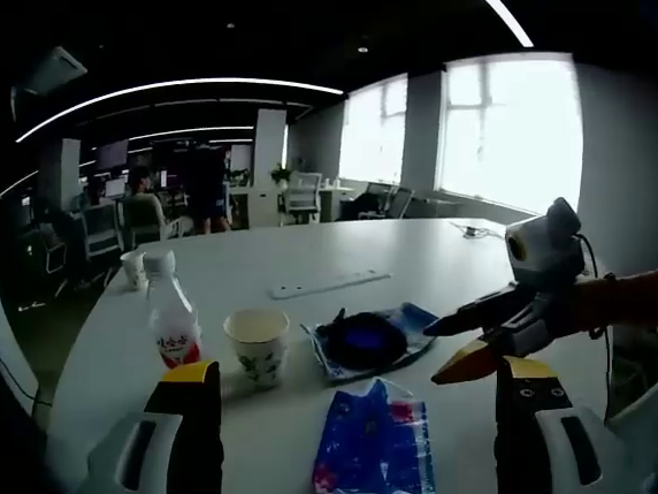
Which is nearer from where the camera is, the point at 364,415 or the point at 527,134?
the point at 364,415

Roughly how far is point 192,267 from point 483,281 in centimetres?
79.0

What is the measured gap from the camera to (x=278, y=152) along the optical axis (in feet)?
17.493

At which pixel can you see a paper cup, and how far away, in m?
(258,344), 0.224 m

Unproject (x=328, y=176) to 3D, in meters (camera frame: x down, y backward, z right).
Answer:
(-1.438, -4.874, -0.025)

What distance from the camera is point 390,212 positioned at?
7.487 ft

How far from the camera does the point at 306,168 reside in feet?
18.443

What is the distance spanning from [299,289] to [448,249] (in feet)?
1.966

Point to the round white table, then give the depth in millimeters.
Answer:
(304, 437), 190 millimeters

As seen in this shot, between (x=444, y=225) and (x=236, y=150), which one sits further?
(x=236, y=150)

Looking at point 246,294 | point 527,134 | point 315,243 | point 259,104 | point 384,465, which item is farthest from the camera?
point 259,104

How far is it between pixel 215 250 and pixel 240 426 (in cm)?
62.1

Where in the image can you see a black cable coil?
(364, 337)

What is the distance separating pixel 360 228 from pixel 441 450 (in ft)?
3.100

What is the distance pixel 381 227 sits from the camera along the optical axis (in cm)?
110.1

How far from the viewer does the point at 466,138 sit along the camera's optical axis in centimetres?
225.1

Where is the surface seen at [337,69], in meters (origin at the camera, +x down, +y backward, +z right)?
(-3.009, -3.345, 0.071)

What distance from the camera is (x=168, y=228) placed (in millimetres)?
1970

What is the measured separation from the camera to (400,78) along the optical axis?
9.810 feet

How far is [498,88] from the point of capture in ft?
5.718

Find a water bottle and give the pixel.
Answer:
[173,325]

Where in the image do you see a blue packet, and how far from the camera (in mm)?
(375, 447), 168 mm
